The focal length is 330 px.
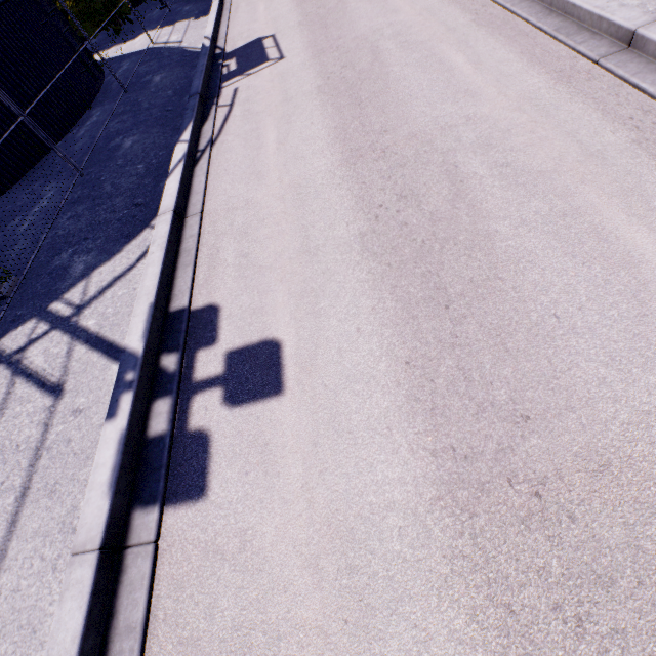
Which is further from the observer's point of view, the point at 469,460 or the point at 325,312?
the point at 325,312

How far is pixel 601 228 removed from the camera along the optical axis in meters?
3.41

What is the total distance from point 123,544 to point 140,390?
5.17ft

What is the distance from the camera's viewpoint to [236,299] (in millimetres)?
4520

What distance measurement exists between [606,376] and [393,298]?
201cm

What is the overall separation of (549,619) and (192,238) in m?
6.07

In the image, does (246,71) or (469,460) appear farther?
(246,71)

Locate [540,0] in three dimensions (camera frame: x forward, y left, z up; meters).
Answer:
(6.06, -3.93, 6.05)

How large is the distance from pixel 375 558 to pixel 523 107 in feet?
19.8

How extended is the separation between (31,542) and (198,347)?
2.83 m

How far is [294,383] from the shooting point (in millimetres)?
3559

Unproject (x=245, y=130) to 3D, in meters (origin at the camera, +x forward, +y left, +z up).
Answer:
(7.24, 1.82, 4.35)

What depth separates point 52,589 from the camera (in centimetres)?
339

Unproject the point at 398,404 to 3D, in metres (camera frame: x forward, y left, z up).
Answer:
(3.10, -0.66, -0.72)

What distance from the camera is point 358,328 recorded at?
12.1ft

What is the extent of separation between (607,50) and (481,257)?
4154 millimetres

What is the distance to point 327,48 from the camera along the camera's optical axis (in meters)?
8.27

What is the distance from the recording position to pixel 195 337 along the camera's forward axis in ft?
14.4

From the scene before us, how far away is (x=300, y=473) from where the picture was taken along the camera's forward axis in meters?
3.05

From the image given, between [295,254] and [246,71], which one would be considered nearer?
[295,254]

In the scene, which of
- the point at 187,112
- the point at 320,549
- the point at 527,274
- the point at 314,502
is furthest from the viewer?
the point at 187,112

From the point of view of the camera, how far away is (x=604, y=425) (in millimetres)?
2537

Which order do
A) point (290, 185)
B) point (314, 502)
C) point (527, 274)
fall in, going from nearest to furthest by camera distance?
1. point (314, 502)
2. point (527, 274)
3. point (290, 185)
